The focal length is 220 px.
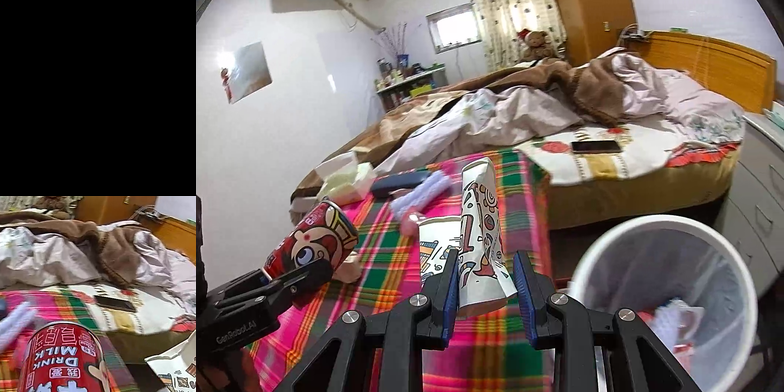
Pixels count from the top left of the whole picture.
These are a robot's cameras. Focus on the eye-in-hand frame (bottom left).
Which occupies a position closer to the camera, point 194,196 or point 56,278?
point 56,278

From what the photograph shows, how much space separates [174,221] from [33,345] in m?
1.926

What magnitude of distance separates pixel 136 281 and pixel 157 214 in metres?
1.163

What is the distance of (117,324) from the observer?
69.2cm

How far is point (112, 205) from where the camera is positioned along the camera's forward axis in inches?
78.46

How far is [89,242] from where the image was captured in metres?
0.920

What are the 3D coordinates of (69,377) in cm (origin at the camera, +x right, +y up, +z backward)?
(-1.2, -3.5, -8.8)

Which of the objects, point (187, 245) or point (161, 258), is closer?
point (161, 258)

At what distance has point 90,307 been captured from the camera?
2.345 ft

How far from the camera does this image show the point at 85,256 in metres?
0.902

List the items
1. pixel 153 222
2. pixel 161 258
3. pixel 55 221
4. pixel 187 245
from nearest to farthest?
1. pixel 55 221
2. pixel 161 258
3. pixel 187 245
4. pixel 153 222

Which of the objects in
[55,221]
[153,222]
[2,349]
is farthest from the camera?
[153,222]

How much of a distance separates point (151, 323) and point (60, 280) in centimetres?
37.2

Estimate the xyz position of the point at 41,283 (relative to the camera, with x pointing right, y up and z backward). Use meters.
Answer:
(-0.195, 0.042, -0.753)

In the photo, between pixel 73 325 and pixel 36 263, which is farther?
pixel 36 263

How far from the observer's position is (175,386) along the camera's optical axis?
16.9 cm

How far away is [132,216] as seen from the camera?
1.952m

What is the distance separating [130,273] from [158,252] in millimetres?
269

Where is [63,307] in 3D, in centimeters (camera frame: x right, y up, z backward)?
(-7.0, -2.7, -44.0)

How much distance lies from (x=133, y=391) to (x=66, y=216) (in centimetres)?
246.5

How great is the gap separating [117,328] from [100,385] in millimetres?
597

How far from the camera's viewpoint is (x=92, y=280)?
0.947 meters

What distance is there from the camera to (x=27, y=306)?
34.3 centimetres
